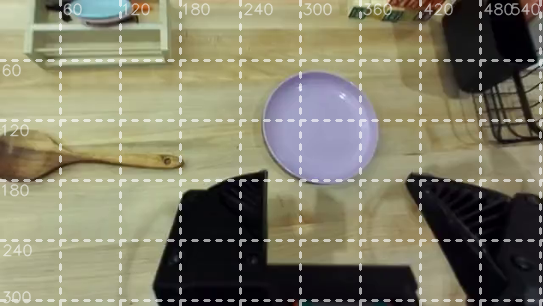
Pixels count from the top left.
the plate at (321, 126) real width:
7.0 inches
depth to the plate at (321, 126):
18.9 inches
